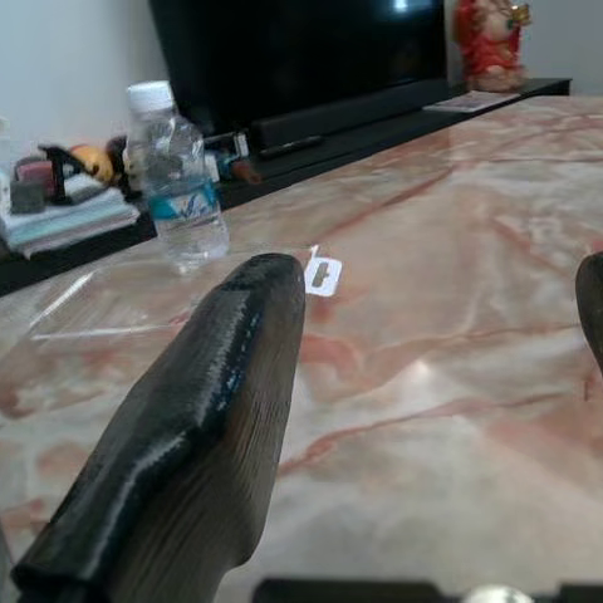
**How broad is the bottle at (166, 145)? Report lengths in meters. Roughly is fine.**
0.05 m

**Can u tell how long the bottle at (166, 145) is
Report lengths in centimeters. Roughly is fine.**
13 cm

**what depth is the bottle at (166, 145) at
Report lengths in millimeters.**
361 mm

